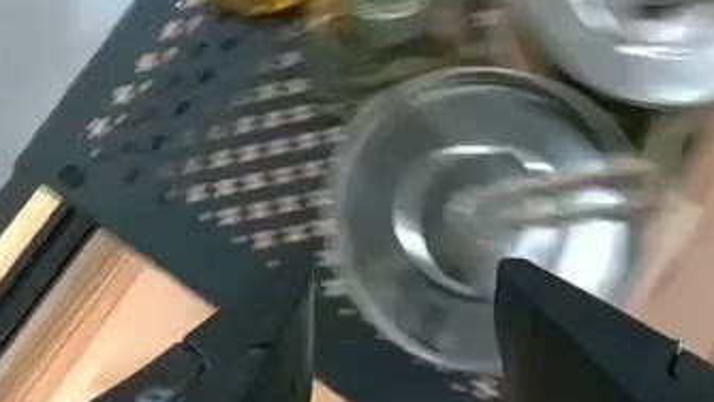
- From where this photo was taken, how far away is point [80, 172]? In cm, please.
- I'd say 26.2 cm.
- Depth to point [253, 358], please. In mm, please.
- I'd estimate 72 mm.
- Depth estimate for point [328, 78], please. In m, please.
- Around 0.263 m.
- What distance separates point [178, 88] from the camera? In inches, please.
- Estimated at 10.5 in.
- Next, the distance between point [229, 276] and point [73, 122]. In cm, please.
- approx 8.6 cm
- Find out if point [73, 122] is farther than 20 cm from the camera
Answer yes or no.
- yes
